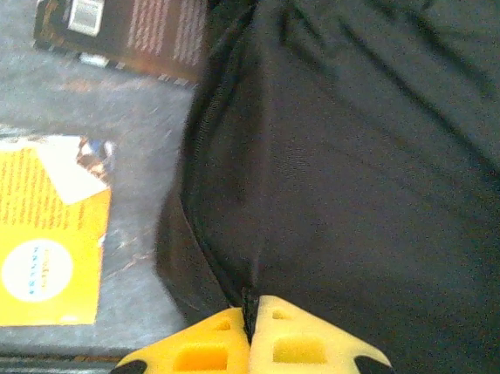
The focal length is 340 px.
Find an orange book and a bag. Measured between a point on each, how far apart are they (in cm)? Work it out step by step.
Orange book: pixel (43, 193), depth ≈ 28.1 cm
Bag: pixel (352, 181), depth ≈ 26.2 cm
Gap in the image plane ≈ 24.9 cm
Depth gap = 28.1 - 26.2 = 1.9 cm
Straight-line distance = √(gap in the image plane² + depth gap²) = √(24.9² + 1.9²) = 25.0 cm
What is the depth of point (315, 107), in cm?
26.0
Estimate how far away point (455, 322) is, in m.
0.240
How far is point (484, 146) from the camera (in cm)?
25.0
